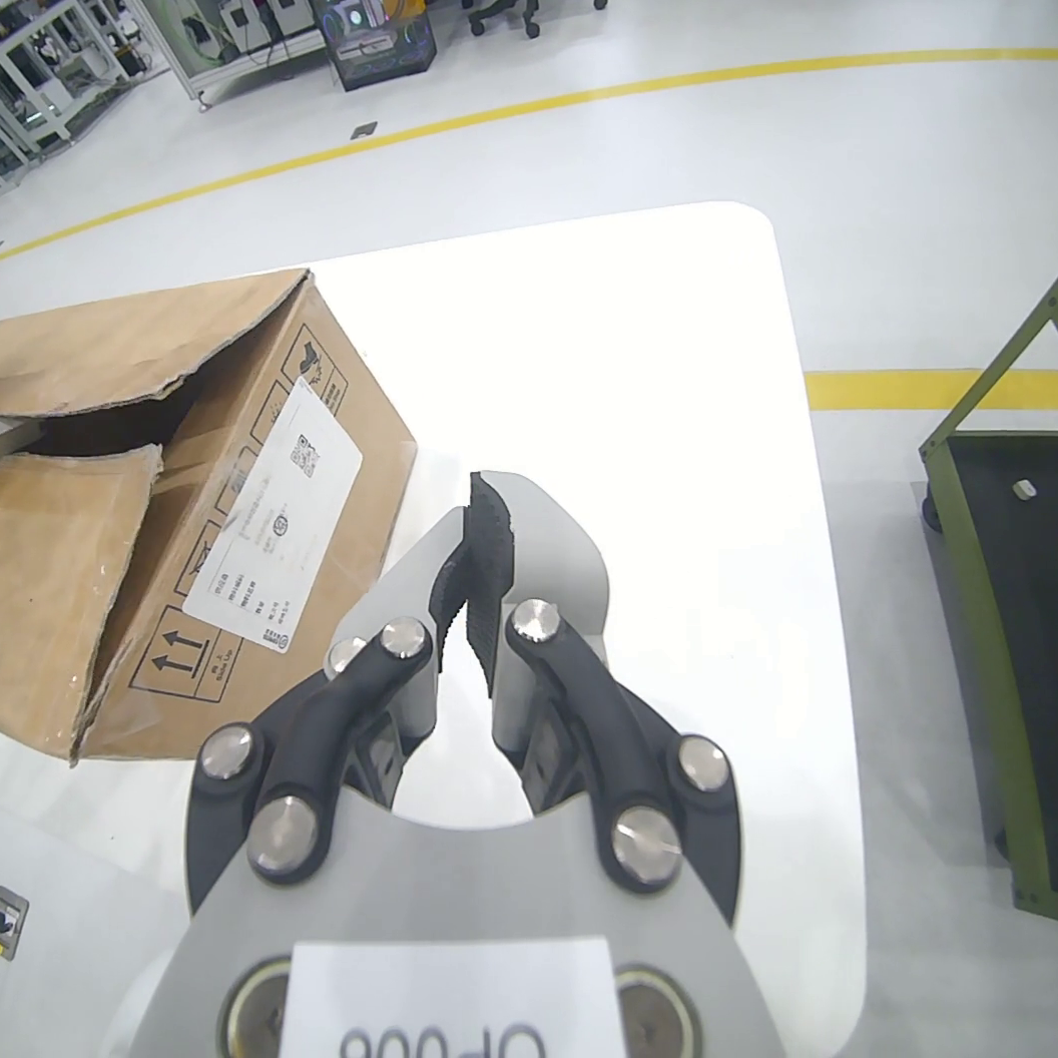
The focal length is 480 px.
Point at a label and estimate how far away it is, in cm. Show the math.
Location: (255, 578)
Edge pixels: (233, 633), (323, 404)
Size in pixels = √((323 - 233)² + (633 - 404)²) = 246 px
Actual size ≈ 12.6 cm
Distance = focal length · actual size / size in pixels = 480 · 12.6 / 246 = 24.6 cm
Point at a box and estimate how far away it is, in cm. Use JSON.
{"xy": [33, 596], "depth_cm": 18.7}
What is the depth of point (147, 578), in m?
0.18
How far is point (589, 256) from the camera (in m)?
0.43
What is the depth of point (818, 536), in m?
0.27
